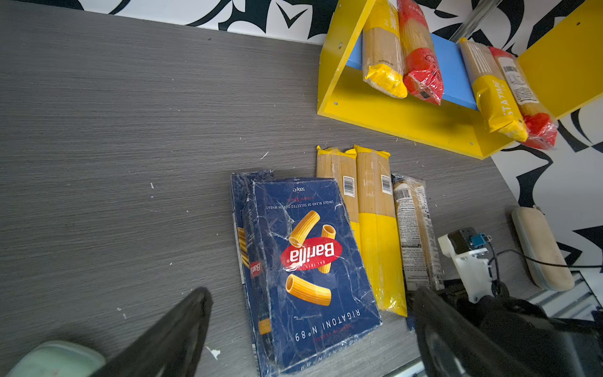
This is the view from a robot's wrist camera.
From the fingertips, how far forward (along the gripper axis) is the narrow spaghetti box near (251, 241)?
6 inches

Is the narrow spaghetti box near (251, 241) to the gripper's left or to its right?
left

